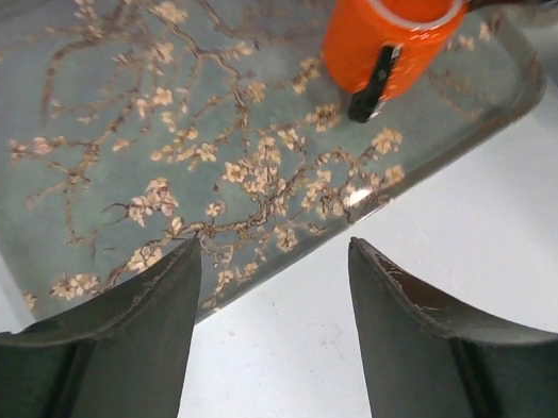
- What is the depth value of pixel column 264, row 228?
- Close to 31.7 centimetres.
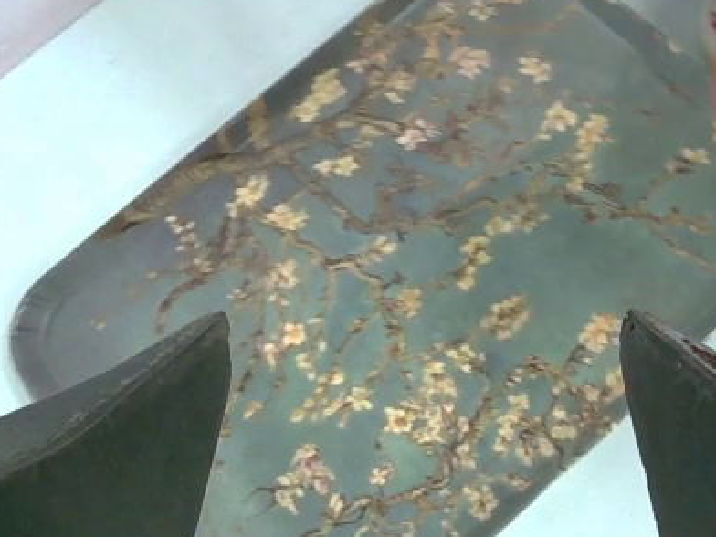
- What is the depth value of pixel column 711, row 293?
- Close to 39.1 centimetres.
